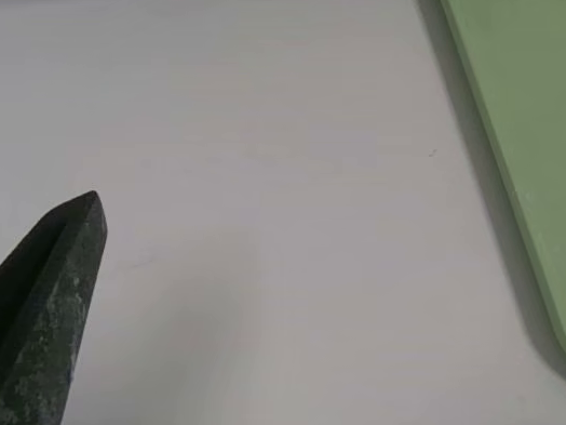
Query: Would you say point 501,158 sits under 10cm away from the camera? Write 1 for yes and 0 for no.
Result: 0
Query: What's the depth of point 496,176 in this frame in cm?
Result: About 28.8cm.
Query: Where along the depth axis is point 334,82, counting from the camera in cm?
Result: About 30.1cm.
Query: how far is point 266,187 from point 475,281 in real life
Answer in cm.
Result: About 9.1cm.
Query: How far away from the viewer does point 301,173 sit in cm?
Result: About 28.4cm.
